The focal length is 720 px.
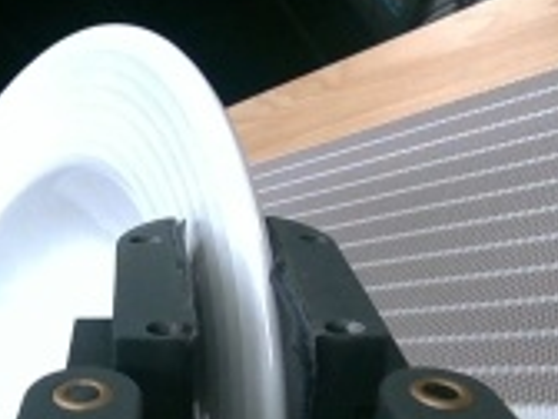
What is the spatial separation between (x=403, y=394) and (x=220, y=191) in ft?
0.121

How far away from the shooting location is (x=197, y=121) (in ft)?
0.343

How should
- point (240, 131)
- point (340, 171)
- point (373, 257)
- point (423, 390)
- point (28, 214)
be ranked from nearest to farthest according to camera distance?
1. point (423, 390)
2. point (28, 214)
3. point (373, 257)
4. point (340, 171)
5. point (240, 131)

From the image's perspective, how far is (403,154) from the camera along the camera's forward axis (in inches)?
13.32

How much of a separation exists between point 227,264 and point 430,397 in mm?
30

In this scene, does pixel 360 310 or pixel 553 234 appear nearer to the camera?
pixel 360 310

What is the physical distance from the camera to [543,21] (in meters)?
0.340

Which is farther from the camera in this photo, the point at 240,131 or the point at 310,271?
the point at 240,131

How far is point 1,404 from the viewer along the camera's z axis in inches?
7.86

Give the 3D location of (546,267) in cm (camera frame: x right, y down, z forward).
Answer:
(8.5, 1.9, 25.0)

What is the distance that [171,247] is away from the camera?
93 mm

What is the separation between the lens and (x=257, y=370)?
80mm

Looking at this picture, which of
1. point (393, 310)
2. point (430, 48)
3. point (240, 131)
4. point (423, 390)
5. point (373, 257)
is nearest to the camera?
point (423, 390)

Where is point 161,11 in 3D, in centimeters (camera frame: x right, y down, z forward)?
(-23.6, -39.0, 142.3)

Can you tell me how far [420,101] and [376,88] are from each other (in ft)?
0.124

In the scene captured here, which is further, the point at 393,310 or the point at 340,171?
the point at 340,171

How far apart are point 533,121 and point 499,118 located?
1.6 cm

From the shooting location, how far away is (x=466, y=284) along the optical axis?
0.265 metres

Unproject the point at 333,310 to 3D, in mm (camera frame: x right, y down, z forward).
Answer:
(6, 11, 79)

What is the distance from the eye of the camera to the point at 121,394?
67 mm

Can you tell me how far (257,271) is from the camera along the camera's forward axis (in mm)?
85

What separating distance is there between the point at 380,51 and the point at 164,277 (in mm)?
350

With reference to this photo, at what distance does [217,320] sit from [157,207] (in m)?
0.050
